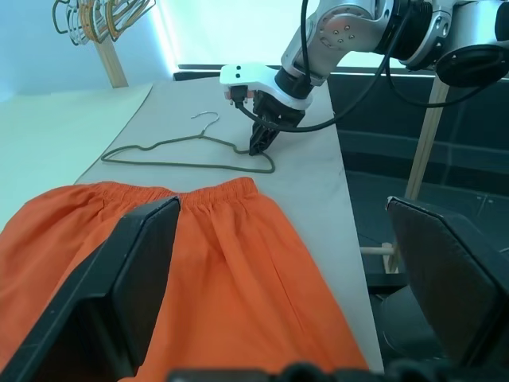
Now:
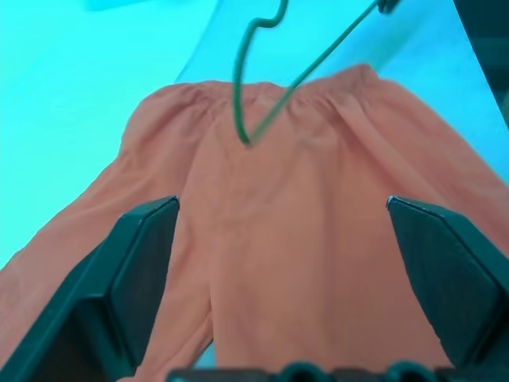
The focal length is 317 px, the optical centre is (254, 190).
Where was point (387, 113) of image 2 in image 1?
[257, 227]
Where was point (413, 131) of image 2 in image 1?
[274, 247]
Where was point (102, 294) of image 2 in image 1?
on the gripper
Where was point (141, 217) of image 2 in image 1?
on the gripper
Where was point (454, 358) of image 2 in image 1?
on the gripper
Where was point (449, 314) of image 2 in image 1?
on the gripper
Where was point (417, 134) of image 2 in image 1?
[277, 249]
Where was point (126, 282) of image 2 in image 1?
on the gripper
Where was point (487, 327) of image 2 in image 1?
on the gripper
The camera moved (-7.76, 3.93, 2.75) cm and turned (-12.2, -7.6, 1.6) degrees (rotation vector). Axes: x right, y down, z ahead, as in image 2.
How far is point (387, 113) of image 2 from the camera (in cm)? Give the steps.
In image 1: (257, 227)
Lens distortion: small
Without the rotation = (257, 227) rotated by (12.2, 7.6, -1.6) degrees = (300, 158)
Disparity in x = 300 - 387 = -87 px
Pixels from centre = 300 - 254 = 46 px
Depth = (focal length × move right - pixels from centre × move ahead) / disparity = (317 × (-7.76) - 46 × 2.75) / (-87) = (-2459.92 - 126.5) / (-87) = -2586.42 / (-87) = 29.7 cm
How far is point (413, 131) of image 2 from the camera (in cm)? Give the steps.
In image 1: (274, 247)
Lens distortion: small
Without the rotation = (274, 247) rotated by (12.2, 7.6, -1.6) degrees = (317, 178)
Disparity in x = 317 - 413 = -96 px
Pixels from centre = 317 - 254 = 63 px
Depth = (focal length × move right - pixels from centre × move ahead) / disparity = (317 × (-7.76) - 63 × 2.75) / (-96) = (-2459.92 - 173.25) / (-96) = -2633.17 / (-96) = 27.4 cm
